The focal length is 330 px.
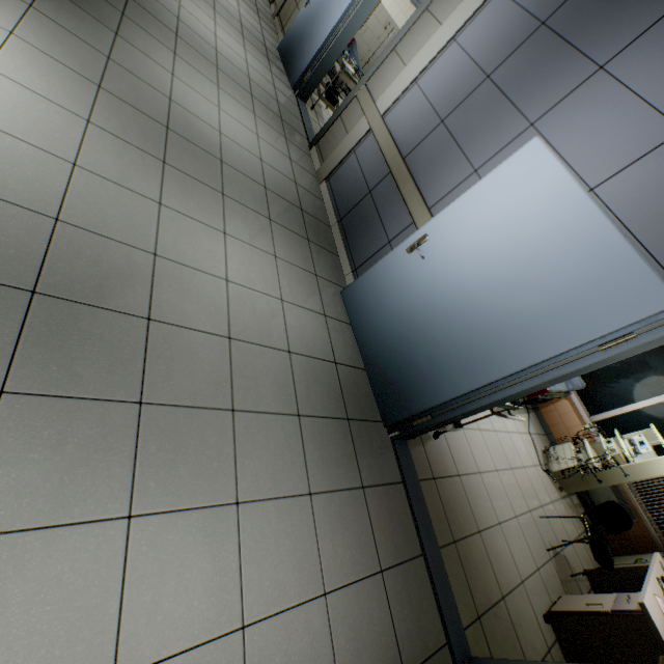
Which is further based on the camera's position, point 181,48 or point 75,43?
point 181,48

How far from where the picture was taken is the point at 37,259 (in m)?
1.64

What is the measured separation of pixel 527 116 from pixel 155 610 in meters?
3.87

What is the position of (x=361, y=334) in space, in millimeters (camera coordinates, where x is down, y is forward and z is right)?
(25, 3188, 284)

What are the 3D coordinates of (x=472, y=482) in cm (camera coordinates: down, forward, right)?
(159, 349, 148)

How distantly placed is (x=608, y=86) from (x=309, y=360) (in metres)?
2.87

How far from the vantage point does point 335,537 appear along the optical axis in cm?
202

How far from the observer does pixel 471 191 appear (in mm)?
2627

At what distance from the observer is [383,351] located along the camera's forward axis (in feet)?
9.78

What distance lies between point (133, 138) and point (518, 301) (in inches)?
121

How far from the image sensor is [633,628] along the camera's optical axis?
107 inches

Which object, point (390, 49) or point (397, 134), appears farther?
point (390, 49)

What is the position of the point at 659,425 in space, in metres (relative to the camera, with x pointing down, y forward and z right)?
(1.52, 5.37, 5.29)

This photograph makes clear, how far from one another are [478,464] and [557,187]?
2.95 m

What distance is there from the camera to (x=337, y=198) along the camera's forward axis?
4.27 metres

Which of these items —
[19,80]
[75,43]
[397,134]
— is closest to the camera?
[19,80]

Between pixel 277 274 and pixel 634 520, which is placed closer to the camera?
pixel 277 274

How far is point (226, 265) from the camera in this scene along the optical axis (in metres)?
2.54

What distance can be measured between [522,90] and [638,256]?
1819 mm

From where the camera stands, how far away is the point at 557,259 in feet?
7.03

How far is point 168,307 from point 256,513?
128cm

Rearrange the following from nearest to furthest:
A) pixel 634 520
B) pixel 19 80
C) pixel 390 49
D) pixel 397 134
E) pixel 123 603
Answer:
pixel 123 603 → pixel 19 80 → pixel 397 134 → pixel 390 49 → pixel 634 520

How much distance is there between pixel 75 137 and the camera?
7.07 feet
